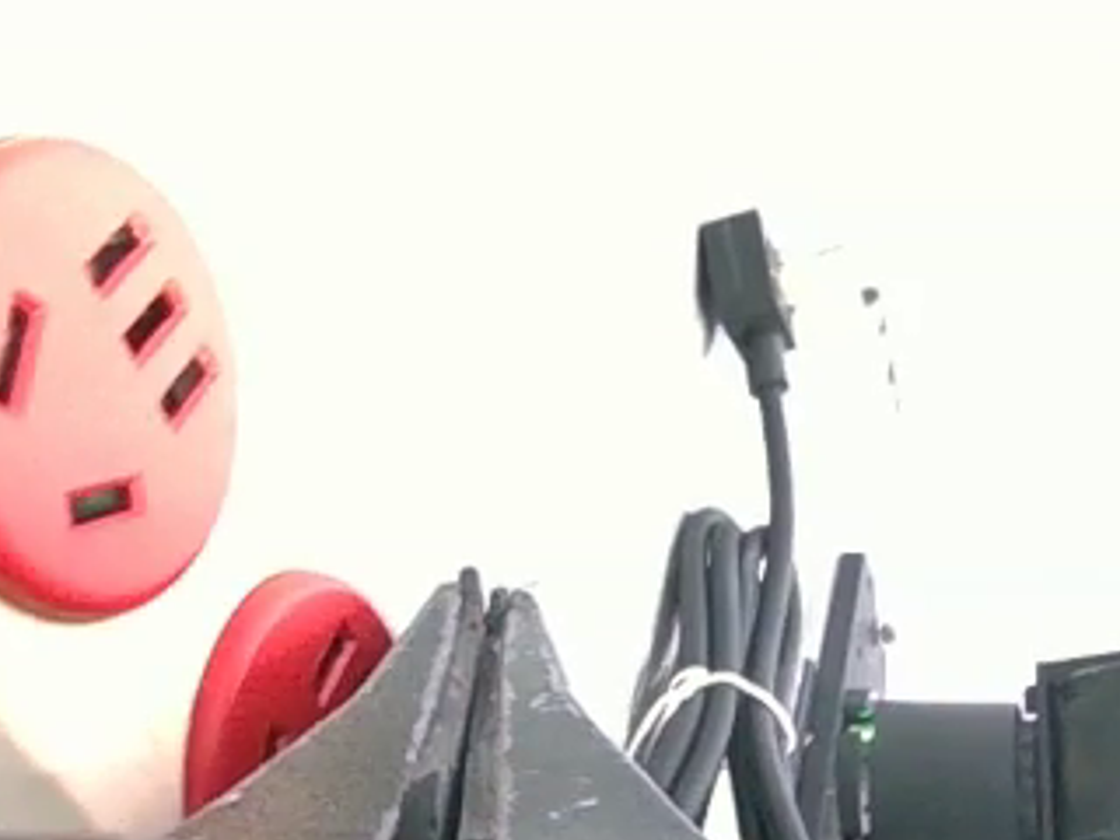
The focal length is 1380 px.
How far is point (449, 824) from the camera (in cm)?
8.7
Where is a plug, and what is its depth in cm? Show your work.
Location: (61, 334)
Opposite edges: (61, 141), (61, 617)
Apparent size = 617 - 141 = 476 px
True size ~ 4.0 cm
Distance from the camera = focal length * true size / apparent size = 1380 * 4.0 / 476 = 11.6 cm
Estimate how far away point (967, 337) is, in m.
0.701
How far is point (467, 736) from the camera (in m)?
0.104
